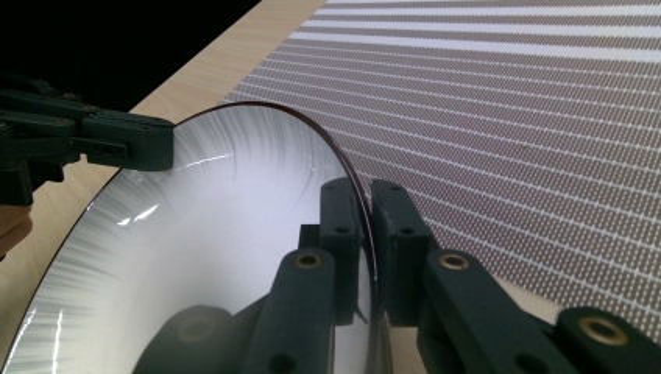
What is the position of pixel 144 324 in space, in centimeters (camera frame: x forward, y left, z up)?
(17.6, 9.7, -7.3)

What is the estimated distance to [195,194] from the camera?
7.35 inches

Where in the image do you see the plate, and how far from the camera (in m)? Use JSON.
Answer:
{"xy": [211, 234], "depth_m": 0.183}

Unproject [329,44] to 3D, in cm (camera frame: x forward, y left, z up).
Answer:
(32.1, 0.0, 13.4)

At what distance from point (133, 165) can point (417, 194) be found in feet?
0.492

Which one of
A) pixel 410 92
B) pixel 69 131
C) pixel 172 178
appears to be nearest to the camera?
pixel 69 131

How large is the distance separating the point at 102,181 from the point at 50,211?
0.056m

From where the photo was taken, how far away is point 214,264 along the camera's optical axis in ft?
0.586

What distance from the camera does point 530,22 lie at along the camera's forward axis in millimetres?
238

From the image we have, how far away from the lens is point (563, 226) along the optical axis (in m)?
0.147

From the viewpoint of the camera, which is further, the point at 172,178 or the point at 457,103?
the point at 457,103

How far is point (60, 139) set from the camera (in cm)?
15.8

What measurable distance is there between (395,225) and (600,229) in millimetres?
116

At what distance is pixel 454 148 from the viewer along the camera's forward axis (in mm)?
194

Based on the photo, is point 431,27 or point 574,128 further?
point 431,27

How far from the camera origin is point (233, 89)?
0.334m

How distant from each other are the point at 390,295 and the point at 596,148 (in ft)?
0.490

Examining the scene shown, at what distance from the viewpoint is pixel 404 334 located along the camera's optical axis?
134mm
